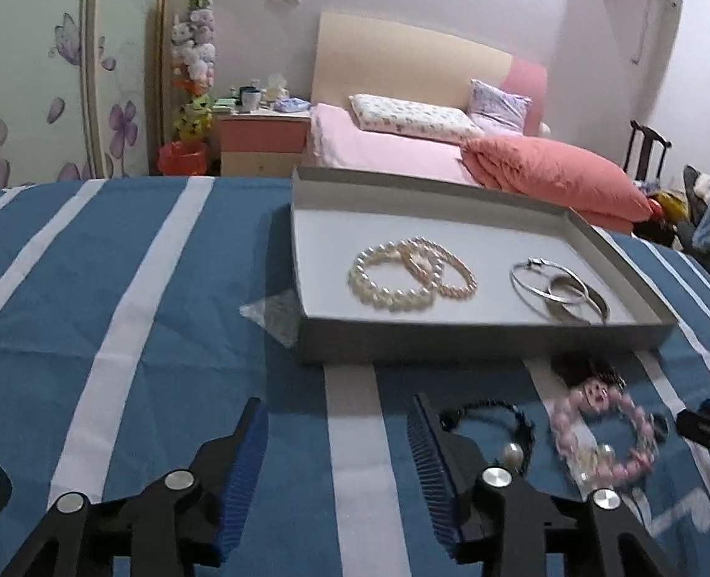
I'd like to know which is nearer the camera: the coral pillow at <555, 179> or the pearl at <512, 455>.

It's the pearl.

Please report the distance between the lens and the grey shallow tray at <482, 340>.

0.205 meters or so.

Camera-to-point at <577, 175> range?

1.153 meters, roughly.

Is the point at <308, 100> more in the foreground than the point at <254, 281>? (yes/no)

No

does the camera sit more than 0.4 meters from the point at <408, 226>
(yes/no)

No

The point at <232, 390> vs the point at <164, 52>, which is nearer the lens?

The point at <232, 390> sits closer.

